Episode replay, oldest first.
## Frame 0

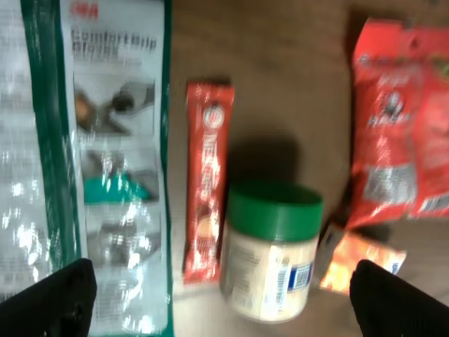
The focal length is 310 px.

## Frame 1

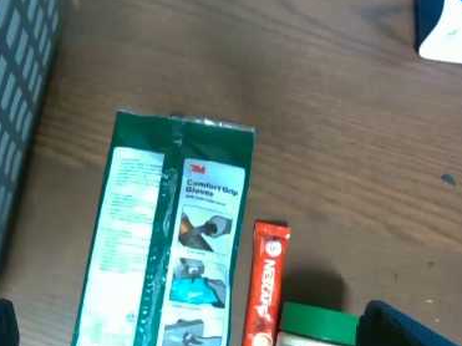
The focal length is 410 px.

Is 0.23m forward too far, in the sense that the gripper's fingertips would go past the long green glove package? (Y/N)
Y
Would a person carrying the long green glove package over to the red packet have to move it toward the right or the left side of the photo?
right
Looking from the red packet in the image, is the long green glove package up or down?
down
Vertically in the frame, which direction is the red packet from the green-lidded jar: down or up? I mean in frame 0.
up
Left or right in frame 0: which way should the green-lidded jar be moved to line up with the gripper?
left
